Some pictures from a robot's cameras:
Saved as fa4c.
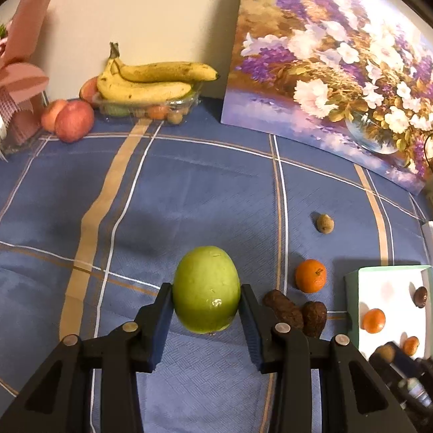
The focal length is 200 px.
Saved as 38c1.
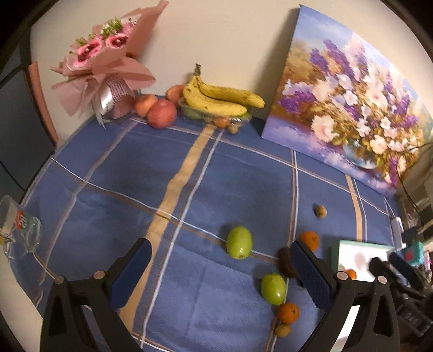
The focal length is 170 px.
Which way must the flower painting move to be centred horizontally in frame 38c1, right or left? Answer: Left.
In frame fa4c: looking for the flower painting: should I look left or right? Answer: Right.
